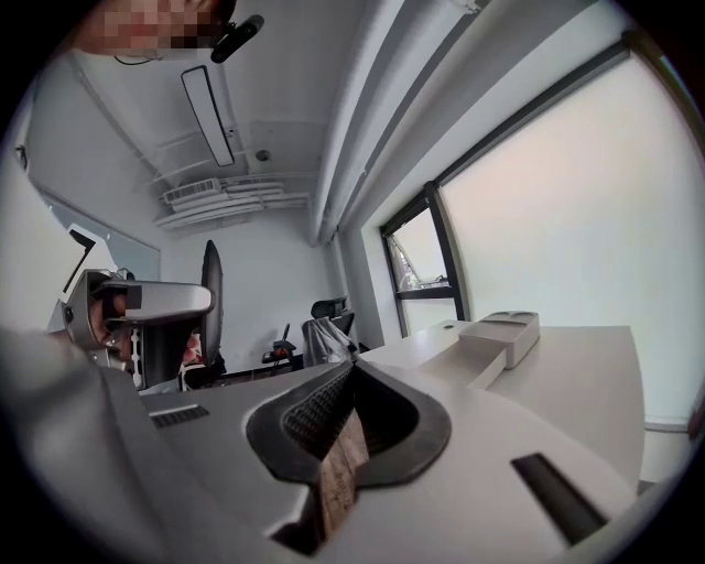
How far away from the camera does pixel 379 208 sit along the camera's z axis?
1.500 meters

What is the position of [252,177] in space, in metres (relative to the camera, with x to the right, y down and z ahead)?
(-1.611, -1.605, 2.114)

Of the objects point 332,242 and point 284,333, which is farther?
point 332,242

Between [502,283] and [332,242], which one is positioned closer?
[502,283]

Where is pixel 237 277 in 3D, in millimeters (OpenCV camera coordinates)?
(-1914, -54, 2357)

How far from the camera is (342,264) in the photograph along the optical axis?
2.462 meters

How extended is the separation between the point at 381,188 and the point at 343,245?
133.9cm

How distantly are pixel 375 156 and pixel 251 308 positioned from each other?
8.561 ft

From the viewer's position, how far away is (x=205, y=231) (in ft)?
7.438

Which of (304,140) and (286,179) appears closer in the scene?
(304,140)

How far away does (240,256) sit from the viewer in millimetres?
2413

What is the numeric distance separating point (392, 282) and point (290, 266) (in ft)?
5.555

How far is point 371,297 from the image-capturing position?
200.9cm

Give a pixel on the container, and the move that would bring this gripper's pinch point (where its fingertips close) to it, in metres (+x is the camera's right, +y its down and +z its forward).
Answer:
(501, 329), offset (0.462, 0.102, 0.303)

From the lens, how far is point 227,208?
2.119 meters

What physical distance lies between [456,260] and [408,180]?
69.1 cm

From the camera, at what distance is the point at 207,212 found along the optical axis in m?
2.016

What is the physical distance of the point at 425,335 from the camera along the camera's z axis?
792mm
